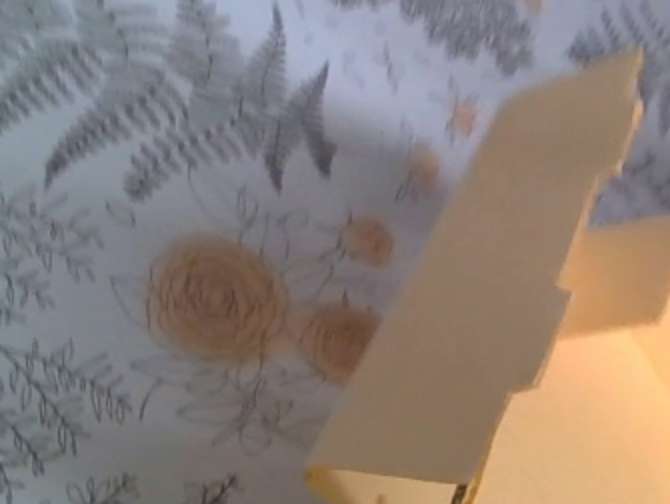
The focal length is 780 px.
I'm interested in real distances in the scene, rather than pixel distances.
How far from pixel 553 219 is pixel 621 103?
0.032m

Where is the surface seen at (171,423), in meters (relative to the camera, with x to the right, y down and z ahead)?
(-0.043, 0.046, 0.213)

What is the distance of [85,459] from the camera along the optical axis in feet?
0.659

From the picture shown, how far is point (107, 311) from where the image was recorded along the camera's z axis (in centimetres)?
22.0

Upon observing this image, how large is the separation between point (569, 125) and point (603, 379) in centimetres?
8.8

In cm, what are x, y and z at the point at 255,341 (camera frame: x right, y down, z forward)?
(-2.3, 2.6, 23.3)

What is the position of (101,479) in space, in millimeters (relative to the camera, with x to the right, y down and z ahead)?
(-57, 56, 200)

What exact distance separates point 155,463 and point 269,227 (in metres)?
0.081

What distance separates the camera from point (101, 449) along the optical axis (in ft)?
0.667

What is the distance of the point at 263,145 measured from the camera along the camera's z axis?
0.266 metres

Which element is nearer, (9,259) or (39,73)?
(9,259)

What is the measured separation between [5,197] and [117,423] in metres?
0.068

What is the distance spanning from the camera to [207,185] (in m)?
0.251

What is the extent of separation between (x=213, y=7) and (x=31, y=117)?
79mm

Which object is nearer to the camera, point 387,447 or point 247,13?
point 387,447

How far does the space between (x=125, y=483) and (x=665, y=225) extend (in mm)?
150

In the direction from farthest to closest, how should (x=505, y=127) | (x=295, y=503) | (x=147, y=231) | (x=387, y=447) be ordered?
1. (x=147, y=231)
2. (x=295, y=503)
3. (x=505, y=127)
4. (x=387, y=447)

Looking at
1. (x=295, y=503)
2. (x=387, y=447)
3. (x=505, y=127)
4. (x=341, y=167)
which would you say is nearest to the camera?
(x=387, y=447)

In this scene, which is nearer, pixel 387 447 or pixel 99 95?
pixel 387 447

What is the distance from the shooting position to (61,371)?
0.209 metres

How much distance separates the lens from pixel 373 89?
0.298 meters

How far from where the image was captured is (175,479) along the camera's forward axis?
20.7 cm

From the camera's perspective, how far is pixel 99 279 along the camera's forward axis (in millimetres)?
224
